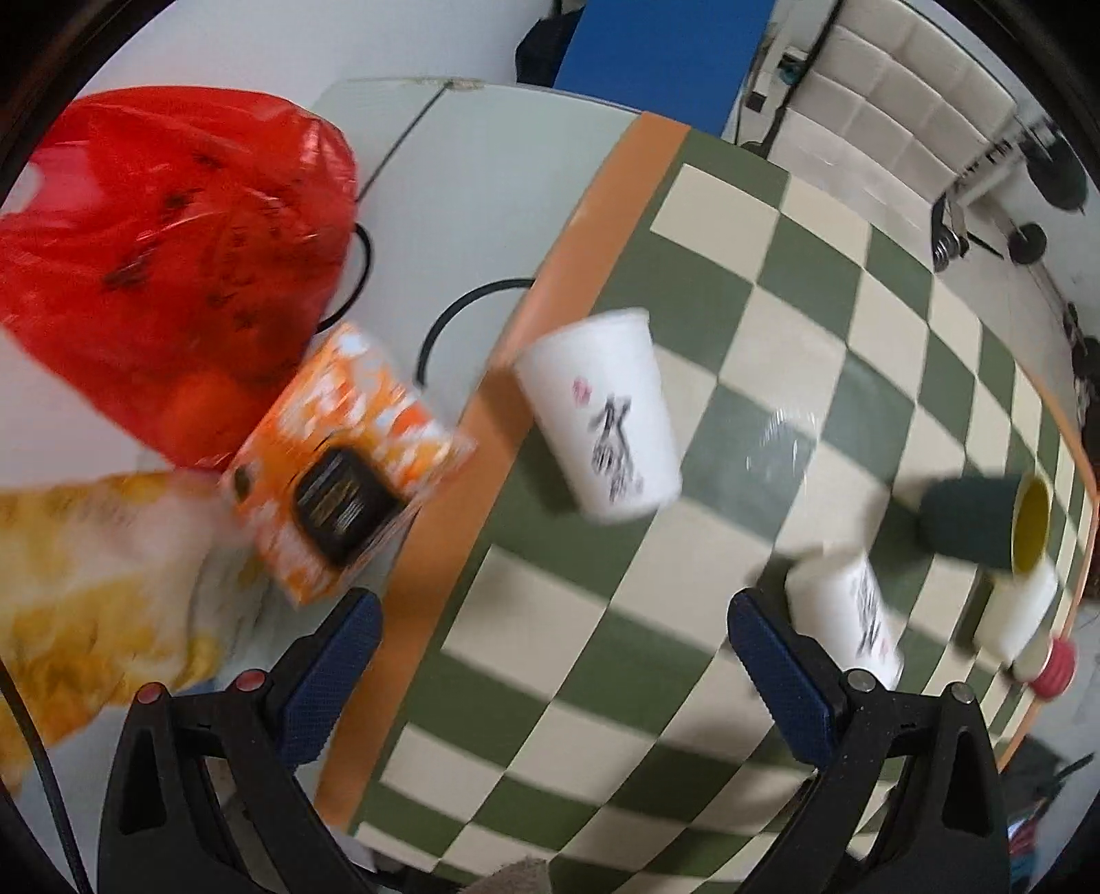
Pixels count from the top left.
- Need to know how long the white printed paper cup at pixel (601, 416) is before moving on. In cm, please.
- Approximately 9.3 cm
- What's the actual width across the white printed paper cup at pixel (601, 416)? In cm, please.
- Approximately 6.1 cm
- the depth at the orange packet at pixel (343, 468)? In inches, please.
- Approximately 7.8 in
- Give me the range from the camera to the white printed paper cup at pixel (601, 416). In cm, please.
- Approximately 18.3 cm
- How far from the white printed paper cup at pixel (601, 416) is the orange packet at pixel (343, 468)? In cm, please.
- Approximately 13.1 cm
